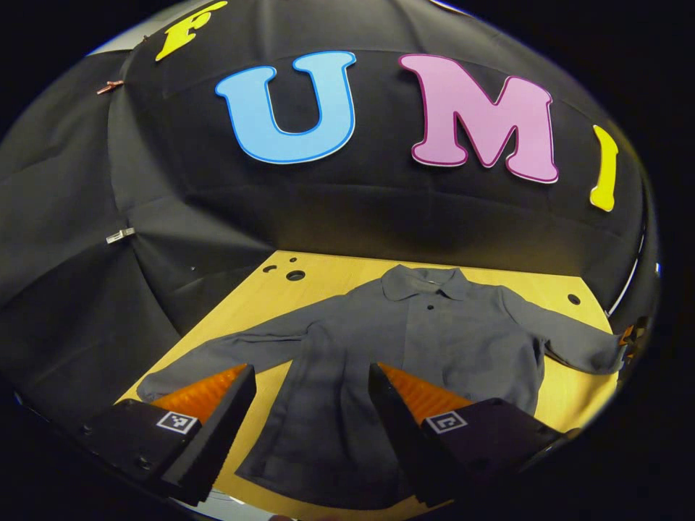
Q: Give the depth of pixel (469, 386) relative to the camera. Answer in cm.
A: 26.0 cm
Q: depth check: pixel (441, 121) vs pixel (190, 119), which is farther
A: Pixel (190, 119)
Q: Measure how far pixel (242, 155) and pixel (469, 386) are from each other. Answer in cm.
A: 70.3 cm
Q: how about pixel (360, 100), is it farther than 20 cm from the camera
Reply YES or NO.
A: YES
Q: Now find how far pixel (441, 121) is from pixel (190, 119). Answer in cm.
A: 61.7 cm
